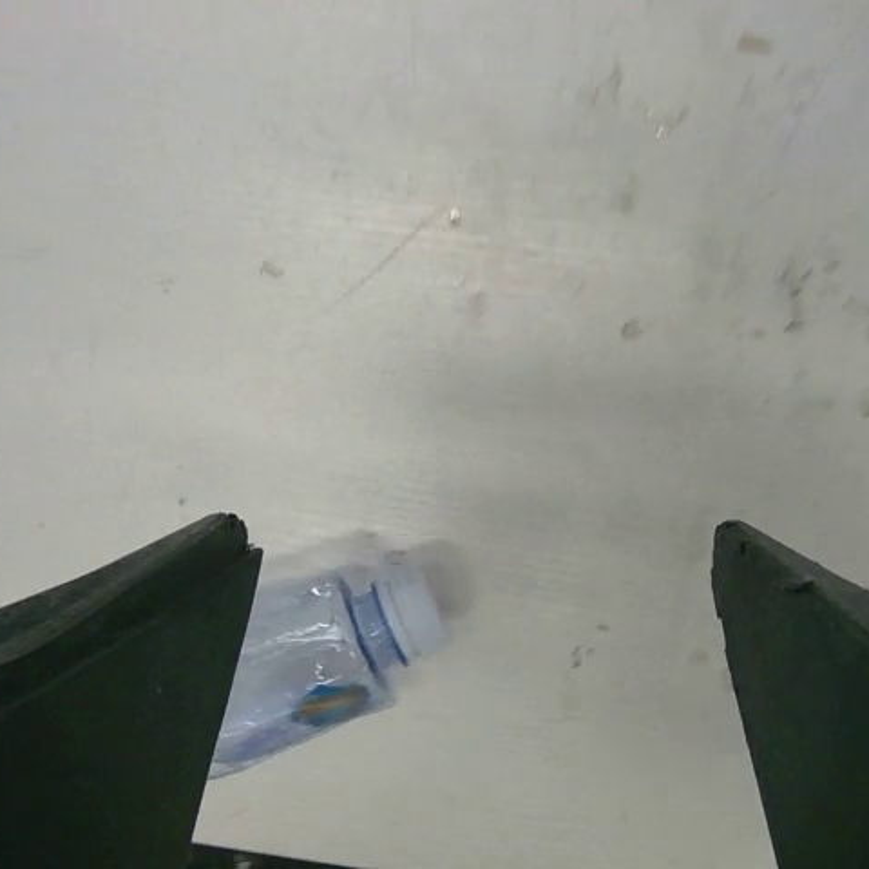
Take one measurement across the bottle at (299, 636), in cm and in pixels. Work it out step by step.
Physical size ≈ 5.8 cm
Edges: (276, 583), (338, 724)
Apparent size = sqrt((338 - 276)^2 + (724 - 583)^2) = 154 px
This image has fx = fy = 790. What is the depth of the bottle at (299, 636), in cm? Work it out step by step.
Distance = focal length * physical size / apparent size = 790 * 5.8 / 154 = 29.8 cm
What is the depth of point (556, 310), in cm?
29.4
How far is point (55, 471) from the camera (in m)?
0.31
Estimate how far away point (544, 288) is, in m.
0.29
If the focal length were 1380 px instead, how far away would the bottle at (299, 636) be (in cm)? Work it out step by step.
Distance = focal length * physical size / apparent size = 1380 * 5.8 / 154 = 52.0 cm
